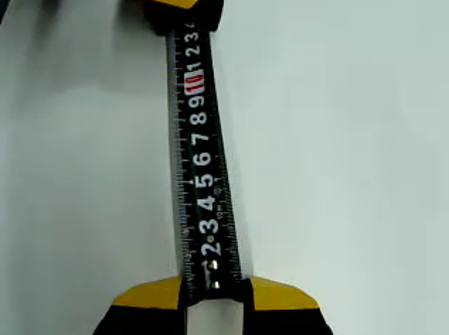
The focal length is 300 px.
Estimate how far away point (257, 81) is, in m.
0.159
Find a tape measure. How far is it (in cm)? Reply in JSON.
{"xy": [204, 214], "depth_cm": 11.7}
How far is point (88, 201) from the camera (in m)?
0.140
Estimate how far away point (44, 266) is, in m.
0.128
